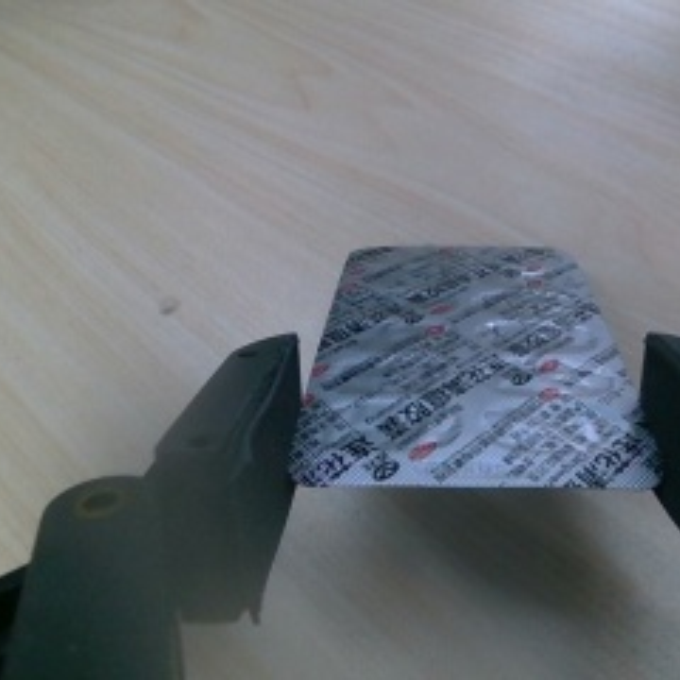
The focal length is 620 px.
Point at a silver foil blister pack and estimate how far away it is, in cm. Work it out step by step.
Position in the image: (471, 392)
Endpoints: (313, 366), (625, 368)
Size in pixels = √((625 - 313)² + (368 - 366)²) = 312 px
Real size ≈ 5.1 cm
Distance from the camera = focal length × real size / size in pixels = 620 × 5.1 / 312 = 10.1 cm
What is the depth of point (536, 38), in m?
0.24
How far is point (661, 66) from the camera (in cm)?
22.3
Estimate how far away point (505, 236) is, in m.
0.18
